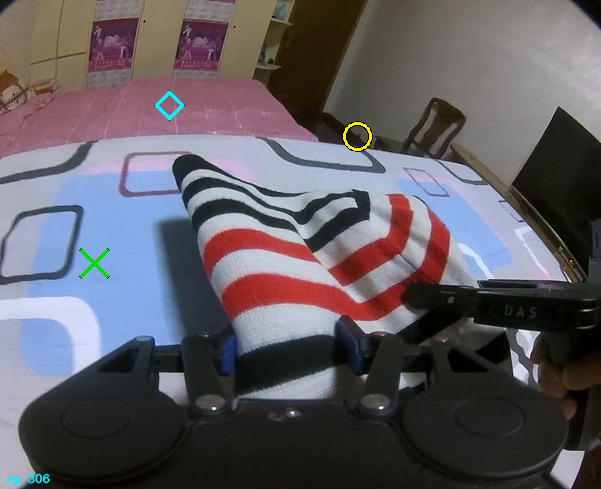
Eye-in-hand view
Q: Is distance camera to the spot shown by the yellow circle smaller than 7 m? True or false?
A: True
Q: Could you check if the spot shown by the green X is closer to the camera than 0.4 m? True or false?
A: True
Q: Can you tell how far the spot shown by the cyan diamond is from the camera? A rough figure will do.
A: 1.1 m
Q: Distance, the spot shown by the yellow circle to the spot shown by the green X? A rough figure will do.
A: 3.2 m
